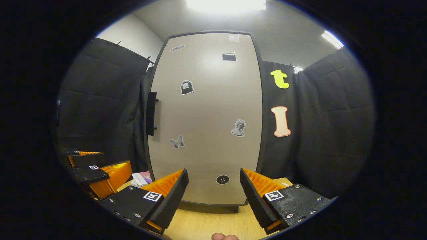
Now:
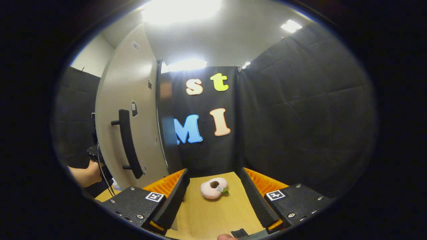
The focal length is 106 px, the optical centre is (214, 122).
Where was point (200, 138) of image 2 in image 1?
hidden
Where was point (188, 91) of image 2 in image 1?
hidden
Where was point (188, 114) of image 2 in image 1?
hidden
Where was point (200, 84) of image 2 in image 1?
hidden
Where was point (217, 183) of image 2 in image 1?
hidden
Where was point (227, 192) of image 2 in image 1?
hidden
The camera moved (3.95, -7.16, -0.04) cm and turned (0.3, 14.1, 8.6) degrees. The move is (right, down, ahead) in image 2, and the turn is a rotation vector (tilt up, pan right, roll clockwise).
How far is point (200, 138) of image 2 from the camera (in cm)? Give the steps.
In image 1: hidden, so can't triangulate
Estimated depth ≈ 96.0 cm
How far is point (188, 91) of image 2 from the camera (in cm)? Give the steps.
In image 1: hidden, so can't triangulate
Estimated depth ≈ 108.4 cm
